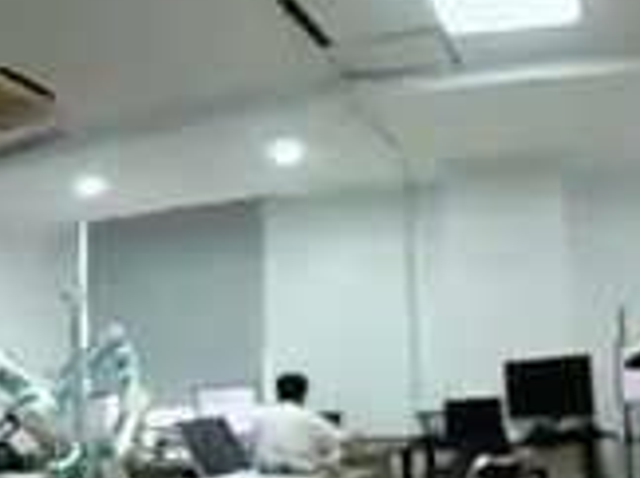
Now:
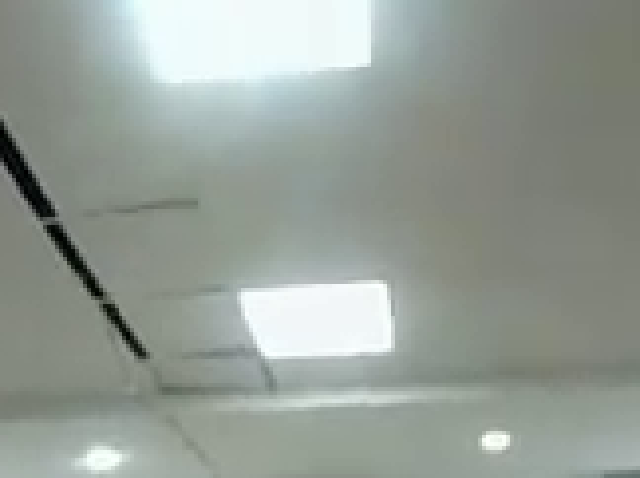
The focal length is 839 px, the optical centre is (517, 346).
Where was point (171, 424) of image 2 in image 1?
[357, 110]
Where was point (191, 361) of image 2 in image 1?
[375, 44]
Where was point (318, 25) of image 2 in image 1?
out of view
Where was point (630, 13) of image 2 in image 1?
out of view
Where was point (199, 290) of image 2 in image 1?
out of view
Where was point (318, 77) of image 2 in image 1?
out of view
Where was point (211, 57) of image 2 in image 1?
out of view
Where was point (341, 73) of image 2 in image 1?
out of view
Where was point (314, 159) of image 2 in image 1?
out of view
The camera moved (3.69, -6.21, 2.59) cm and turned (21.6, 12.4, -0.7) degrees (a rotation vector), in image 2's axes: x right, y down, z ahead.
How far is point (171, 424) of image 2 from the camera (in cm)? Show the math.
Match in image 1: (357, 110)
Lens distortion: too large to triangulate
Depth ≈ 411.6 cm
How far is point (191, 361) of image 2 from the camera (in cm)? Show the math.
Match in image 1: (375, 44)
Lens distortion: too large to triangulate
Depth ≈ 368.4 cm
